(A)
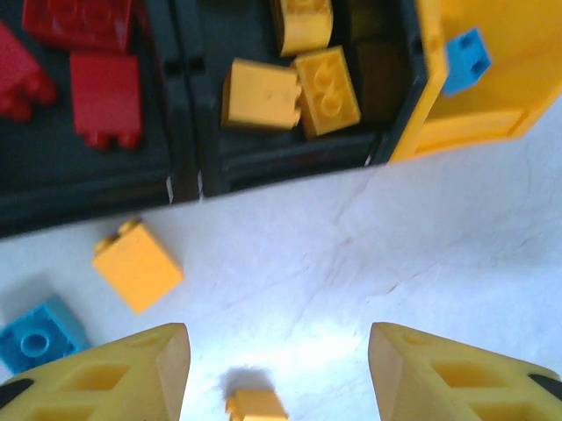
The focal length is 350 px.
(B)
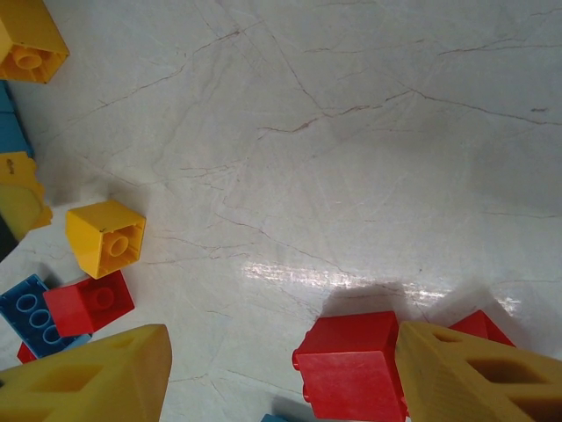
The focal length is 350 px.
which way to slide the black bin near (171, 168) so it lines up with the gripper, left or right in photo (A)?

Right

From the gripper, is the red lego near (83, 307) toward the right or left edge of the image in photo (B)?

Left

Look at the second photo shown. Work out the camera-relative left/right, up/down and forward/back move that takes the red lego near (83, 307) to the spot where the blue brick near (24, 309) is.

0.068 metres to the left, 0.014 metres down, 0.044 metres forward

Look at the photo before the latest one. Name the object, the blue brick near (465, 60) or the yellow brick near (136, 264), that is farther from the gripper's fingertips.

The blue brick

